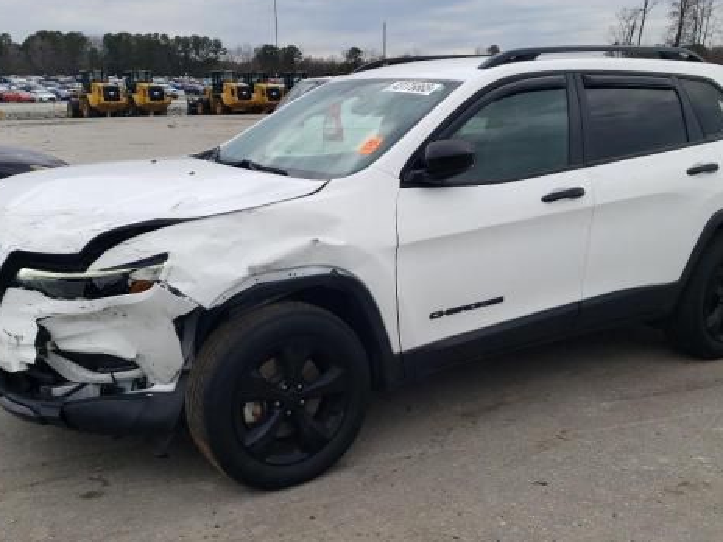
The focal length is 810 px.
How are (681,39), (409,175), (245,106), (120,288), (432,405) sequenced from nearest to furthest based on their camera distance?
(120,288) < (409,175) < (432,405) < (245,106) < (681,39)

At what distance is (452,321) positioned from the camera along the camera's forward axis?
3.75 m

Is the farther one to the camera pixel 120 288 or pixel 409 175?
pixel 409 175

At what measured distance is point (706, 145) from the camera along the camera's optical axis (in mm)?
4697

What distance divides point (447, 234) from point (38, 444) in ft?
7.20

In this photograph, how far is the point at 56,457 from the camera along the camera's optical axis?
372cm

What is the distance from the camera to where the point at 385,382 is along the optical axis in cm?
364

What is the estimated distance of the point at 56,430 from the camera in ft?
13.0

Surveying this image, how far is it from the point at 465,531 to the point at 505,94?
2.07 meters

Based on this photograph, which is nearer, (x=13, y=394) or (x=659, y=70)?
(x=13, y=394)

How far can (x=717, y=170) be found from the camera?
4.69 meters

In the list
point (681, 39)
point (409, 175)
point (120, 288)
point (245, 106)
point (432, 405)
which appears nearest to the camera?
point (120, 288)

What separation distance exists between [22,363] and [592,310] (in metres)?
2.80

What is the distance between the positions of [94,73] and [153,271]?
160ft

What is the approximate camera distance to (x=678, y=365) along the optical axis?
16.2ft

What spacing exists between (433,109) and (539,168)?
0.65 metres

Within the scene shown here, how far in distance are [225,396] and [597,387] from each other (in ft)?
7.90

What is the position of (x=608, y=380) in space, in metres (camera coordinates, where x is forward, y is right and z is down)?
(4.71, 1.44, 0.64)

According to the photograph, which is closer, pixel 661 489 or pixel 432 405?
pixel 661 489

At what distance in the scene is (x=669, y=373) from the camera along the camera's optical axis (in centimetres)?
482

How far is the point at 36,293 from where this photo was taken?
307 cm

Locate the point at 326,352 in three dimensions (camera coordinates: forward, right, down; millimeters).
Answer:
(3368, -147, 343)

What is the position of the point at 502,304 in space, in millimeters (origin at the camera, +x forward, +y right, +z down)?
(3908, 681, 163)
